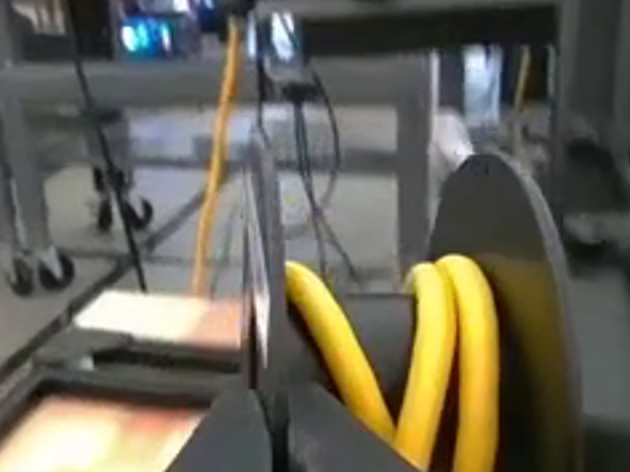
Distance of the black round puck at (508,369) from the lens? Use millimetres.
The black round puck at (508,369) sits about 126mm away.
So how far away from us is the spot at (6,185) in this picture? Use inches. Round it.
Roughly 101in.
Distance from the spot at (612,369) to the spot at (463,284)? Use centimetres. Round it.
Just about 8cm.
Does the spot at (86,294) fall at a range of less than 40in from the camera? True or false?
False.
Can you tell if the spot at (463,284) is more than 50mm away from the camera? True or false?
True.
